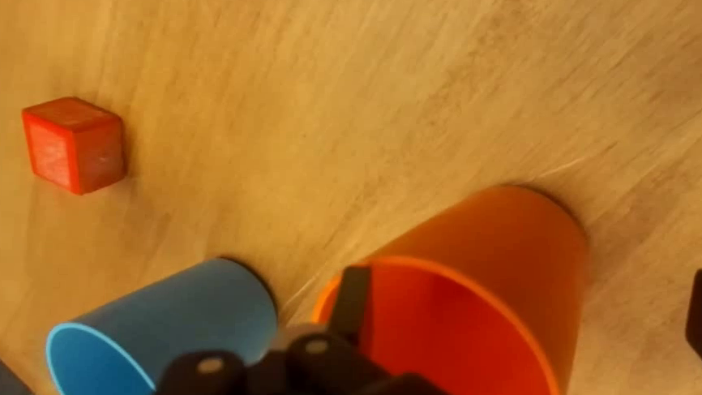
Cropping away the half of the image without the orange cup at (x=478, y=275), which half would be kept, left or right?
right
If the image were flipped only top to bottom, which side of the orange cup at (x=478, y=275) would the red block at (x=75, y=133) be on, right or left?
left
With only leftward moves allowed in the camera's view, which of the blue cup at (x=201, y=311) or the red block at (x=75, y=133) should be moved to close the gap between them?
the blue cup
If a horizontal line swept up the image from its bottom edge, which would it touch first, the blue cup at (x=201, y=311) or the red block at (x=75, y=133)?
the blue cup
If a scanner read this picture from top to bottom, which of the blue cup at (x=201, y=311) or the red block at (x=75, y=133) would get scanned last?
the blue cup
